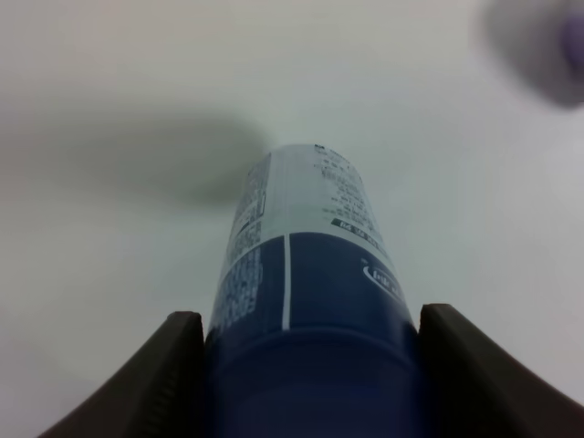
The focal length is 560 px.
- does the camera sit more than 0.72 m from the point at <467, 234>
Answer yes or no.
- No.
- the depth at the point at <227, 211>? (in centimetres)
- Roughly 28.8 cm from the viewpoint.
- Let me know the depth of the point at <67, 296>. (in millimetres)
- Somewhere near 301 mm.
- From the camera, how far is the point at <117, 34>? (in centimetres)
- I'd say 25.8 cm.
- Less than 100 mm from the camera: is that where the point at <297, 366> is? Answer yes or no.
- Yes.
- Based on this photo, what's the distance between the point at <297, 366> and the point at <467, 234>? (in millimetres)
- I get 234 mm.
